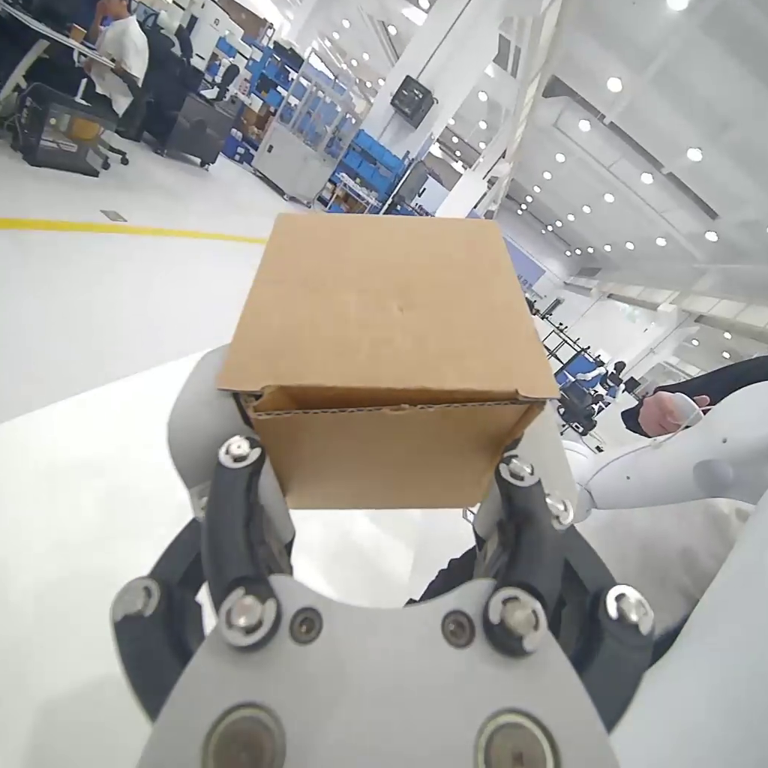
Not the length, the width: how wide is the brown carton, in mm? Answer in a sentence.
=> The real-world width of the brown carton is close to 85 mm.
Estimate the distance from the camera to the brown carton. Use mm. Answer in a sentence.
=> Along the camera's viewing axis, the brown carton is 100 mm out.
